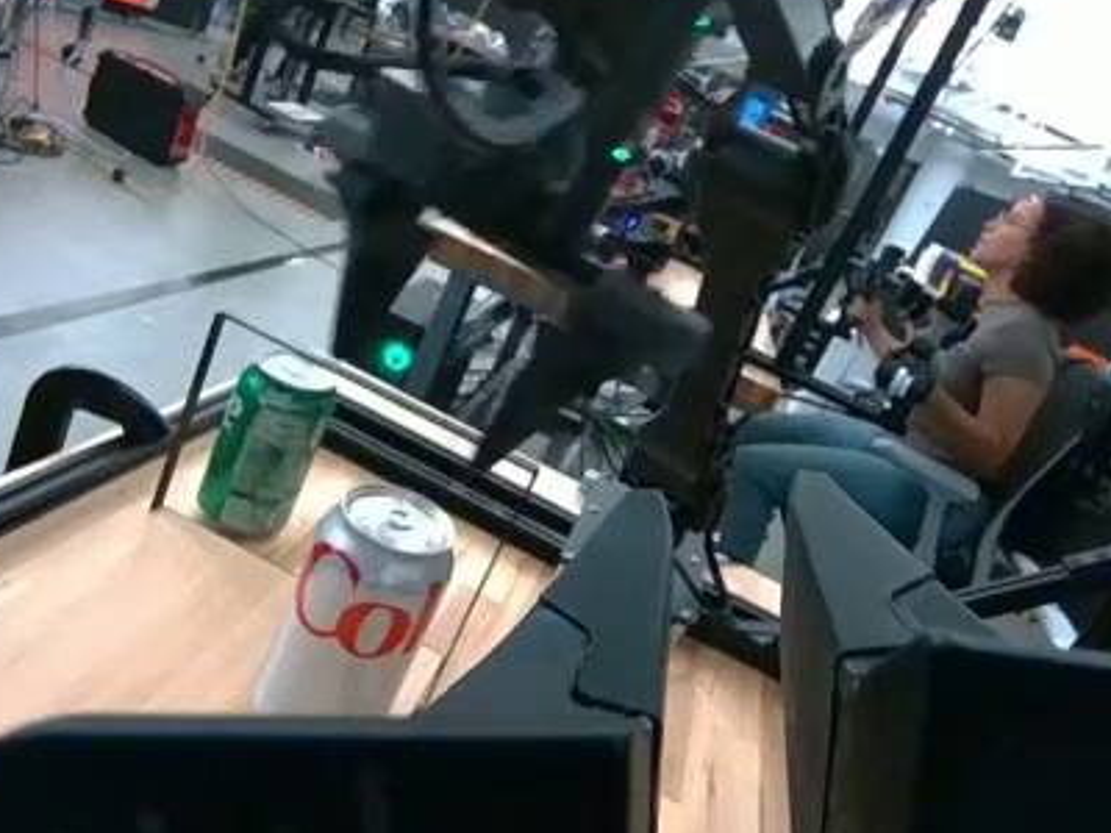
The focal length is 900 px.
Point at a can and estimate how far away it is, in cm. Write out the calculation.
Location: (373, 576)
Opposite edges: (294, 585), (424, 634)
Apparent size = √((424 - 294)² + (634 - 585)²) = 139 px
True size ≈ 6.3 cm
Distance from the camera = focal length · true size / apparent size = 900 · 6.3 / 139 = 40.8 cm
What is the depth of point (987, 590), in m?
0.725
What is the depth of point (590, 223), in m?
0.356
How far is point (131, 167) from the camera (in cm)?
400.3
